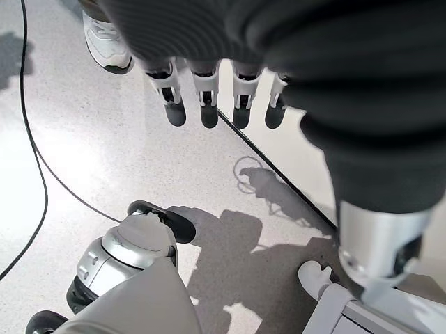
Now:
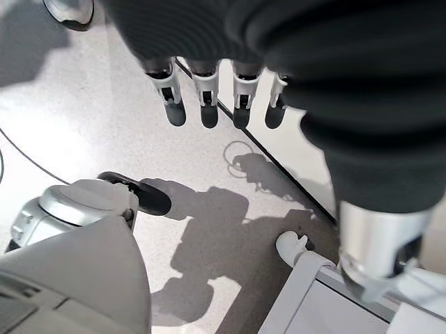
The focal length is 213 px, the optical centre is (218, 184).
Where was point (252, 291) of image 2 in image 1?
[274, 324]
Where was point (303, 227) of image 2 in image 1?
[325, 257]
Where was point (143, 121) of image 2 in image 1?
[172, 153]
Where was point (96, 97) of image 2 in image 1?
[131, 132]
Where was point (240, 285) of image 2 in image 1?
[261, 316]
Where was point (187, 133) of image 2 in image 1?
[211, 163]
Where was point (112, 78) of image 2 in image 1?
[146, 115]
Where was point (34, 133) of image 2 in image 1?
[75, 166]
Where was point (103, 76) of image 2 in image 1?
[138, 114]
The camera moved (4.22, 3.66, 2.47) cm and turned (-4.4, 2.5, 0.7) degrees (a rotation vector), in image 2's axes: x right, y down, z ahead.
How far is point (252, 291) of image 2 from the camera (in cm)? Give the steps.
Match in image 1: (274, 324)
Lens distortion: small
Corrected for the turn = (274, 324) rotated by (4.4, -2.5, -0.7) degrees = (263, 300)
Shift in x = 263 − 252 = 11 px
Pixels from centre = 263 − 218 = 45 px
Depth = (focal length × move right − pixels from centre × move ahead) ÷ shift = (213 × 4.22 − 45 × 2.47) ÷ 11 = (898.86 − 111.15) ÷ 11 = 787.71 ÷ 11 = 71.6 cm
